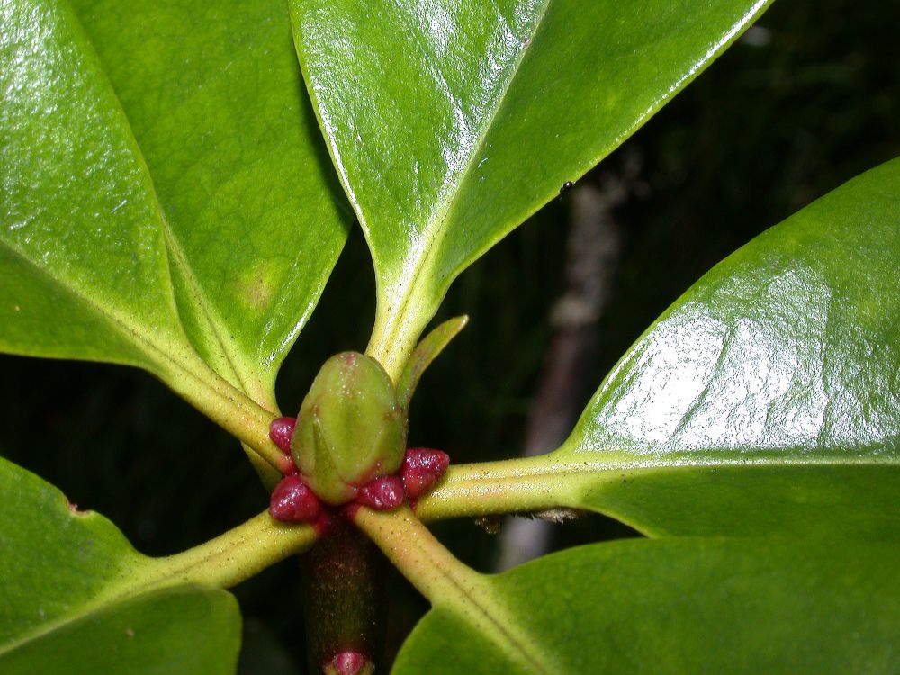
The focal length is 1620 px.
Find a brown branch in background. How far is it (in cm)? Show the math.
Position in the image: (570, 339)
Edges: (512, 566), (627, 159)
Size in pixels = √((627 − 512)² + (566 − 159)²) = 423 px
Physical size ≈ 8.0 cm
Depth = focal length × physical size / size in pixels = 1620 × 8.0 / 423 = 30.6 cm
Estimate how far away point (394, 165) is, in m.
0.147
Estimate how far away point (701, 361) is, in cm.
13.8
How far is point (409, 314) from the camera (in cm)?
14.1
